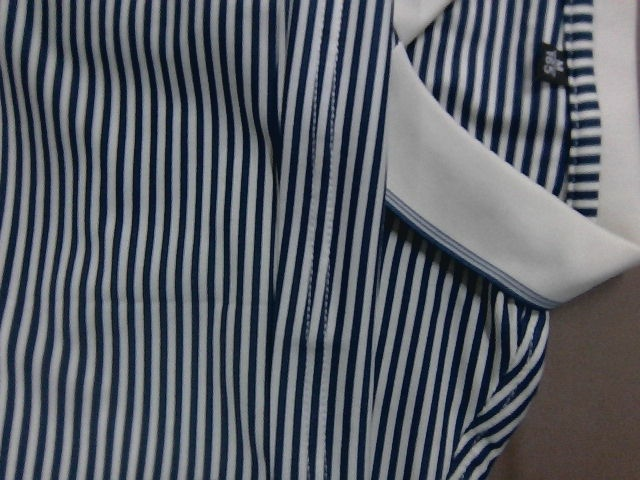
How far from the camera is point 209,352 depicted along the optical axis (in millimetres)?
183

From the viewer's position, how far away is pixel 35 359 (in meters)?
0.183

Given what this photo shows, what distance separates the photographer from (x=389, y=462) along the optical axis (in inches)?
7.14

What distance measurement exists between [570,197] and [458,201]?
43 mm

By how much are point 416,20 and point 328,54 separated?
1.47 inches

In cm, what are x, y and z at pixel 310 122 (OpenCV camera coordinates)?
(-0.4, -4.4, 17.3)

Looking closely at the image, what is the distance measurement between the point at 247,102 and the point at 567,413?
176mm

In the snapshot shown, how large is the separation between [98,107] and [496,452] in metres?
0.209

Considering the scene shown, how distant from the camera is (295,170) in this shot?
175 millimetres

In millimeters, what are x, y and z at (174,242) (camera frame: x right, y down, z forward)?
(-58, 2, 183)

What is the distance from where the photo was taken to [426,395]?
7.06 inches

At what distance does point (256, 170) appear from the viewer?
18.4 cm

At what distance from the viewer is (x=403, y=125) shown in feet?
0.587

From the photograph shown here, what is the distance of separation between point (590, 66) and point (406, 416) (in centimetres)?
15.2

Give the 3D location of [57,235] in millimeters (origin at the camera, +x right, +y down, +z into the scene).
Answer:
(-106, -1, 186)

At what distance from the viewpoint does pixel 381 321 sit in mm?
182

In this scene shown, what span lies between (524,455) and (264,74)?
0.181 metres

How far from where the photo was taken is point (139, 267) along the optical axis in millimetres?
182
